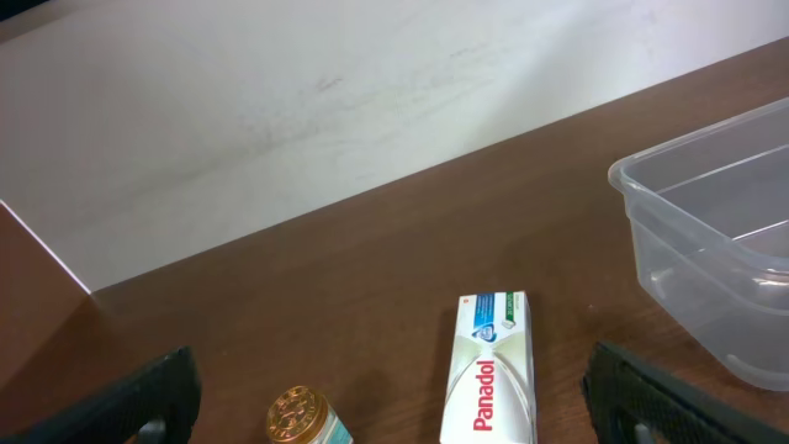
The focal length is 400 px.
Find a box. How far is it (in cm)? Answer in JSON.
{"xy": [488, 405], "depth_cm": 23.4}
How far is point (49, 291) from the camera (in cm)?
61.7
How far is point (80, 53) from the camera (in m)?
0.52
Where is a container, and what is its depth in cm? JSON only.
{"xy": [302, 421], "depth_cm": 22.9}
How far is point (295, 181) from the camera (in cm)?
61.9
